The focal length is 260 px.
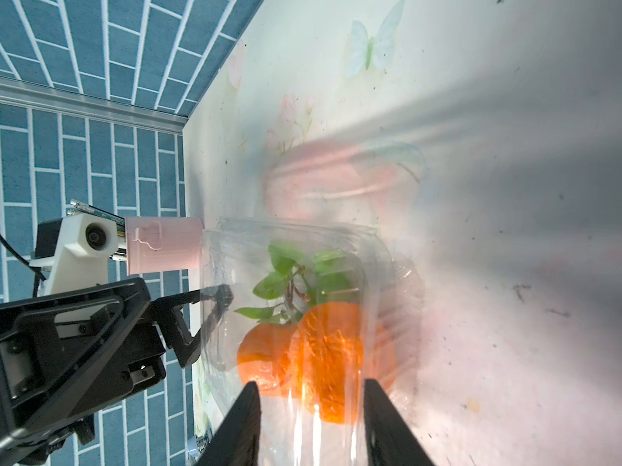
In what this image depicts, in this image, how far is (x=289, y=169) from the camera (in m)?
0.24

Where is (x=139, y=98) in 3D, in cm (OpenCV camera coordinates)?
(-34.3, -24.9, 52.2)

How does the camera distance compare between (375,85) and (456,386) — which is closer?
(456,386)

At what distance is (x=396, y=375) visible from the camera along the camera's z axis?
0.15 meters

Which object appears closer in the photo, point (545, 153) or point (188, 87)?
point (545, 153)

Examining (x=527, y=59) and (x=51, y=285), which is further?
(x=51, y=285)

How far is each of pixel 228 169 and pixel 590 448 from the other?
37.7 centimetres

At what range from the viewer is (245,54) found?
12.25 inches

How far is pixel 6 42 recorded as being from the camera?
363mm

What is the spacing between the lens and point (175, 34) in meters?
0.36

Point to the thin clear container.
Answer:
(283, 238)

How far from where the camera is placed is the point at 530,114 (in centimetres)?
10.5

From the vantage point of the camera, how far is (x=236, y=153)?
34.2 cm

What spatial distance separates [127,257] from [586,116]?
0.48 metres

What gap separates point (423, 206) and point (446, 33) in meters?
0.08

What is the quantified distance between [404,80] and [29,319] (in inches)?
9.22

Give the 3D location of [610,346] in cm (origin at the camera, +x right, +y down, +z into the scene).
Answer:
(9.9, 3.5, 8.8)

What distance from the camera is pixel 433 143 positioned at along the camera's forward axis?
0.14 meters
